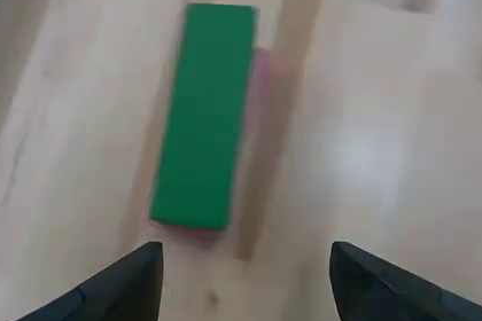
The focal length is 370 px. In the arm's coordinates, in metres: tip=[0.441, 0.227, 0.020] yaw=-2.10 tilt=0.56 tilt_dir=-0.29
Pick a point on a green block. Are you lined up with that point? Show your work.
Green block: pixel (204, 115)
Where the gripper would land: (255, 261)
Gap right in the image ≈ -0.012 m
Gap up in the image ≈ 0.042 m
Image right, in the arm's axes = (cos(yaw), sin(yaw)) = (cos(-2.10), sin(-2.10)) = (-0.505, -0.863)
Image up, in the arm's axes = (-sin(yaw), cos(yaw)) = (0.863, -0.505)
Move = gap right × image right + gap up × image up = -0.012 × (-0.505, -0.863) + 0.042 × (0.863, -0.505) = (0.042, -0.011) m
Goal = tip + move = (0.441, 0.227) + (0.042, -0.011) = (0.483, 0.216) m
Distance to move = √(0.042² + (-0.011)²) = 0.043 m
Lined up (within 0.02 m)? 0.043 ≥ 0.02, so no
